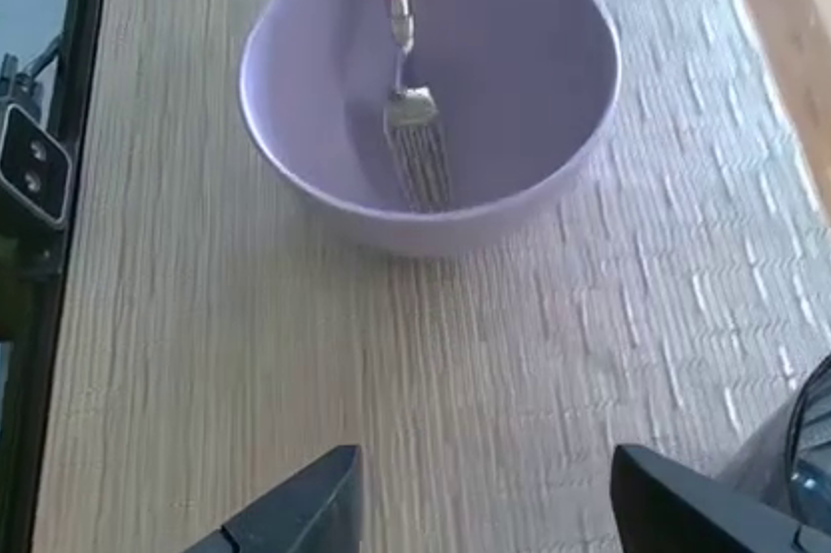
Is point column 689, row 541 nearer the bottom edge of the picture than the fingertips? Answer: Yes.
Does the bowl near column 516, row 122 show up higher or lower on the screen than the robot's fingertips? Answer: The bowl near column 516, row 122 is higher in the photo.
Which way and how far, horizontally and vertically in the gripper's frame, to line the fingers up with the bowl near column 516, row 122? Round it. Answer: Move the gripper 3 centimetres to the right and 5 centimetres up.
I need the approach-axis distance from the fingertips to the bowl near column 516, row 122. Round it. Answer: About 22 centimetres, forward only.
